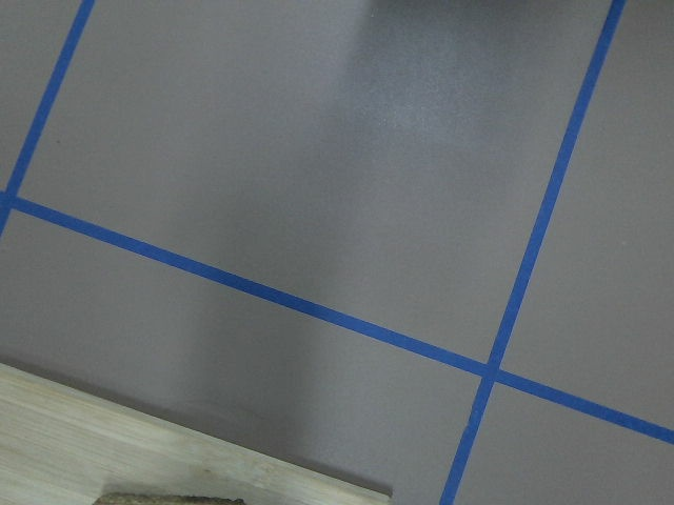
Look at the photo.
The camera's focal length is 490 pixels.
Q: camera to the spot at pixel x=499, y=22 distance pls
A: It's about 39.2 centimetres away.
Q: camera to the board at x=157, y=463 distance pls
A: It's about 35.8 centimetres away.
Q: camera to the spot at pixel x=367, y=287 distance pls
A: It's about 38.1 centimetres away.
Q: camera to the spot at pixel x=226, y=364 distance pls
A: It's about 37.7 centimetres away.
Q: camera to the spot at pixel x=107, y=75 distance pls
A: It's about 38.9 centimetres away.
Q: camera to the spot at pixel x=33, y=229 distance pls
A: It's about 38.2 centimetres away.
